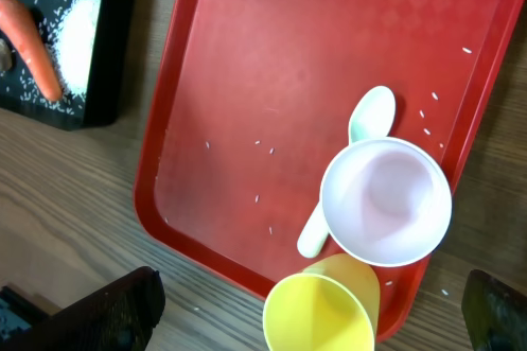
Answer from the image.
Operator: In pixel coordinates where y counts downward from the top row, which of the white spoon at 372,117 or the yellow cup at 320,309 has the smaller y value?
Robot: The white spoon.
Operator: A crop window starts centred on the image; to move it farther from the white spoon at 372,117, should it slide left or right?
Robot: Left.
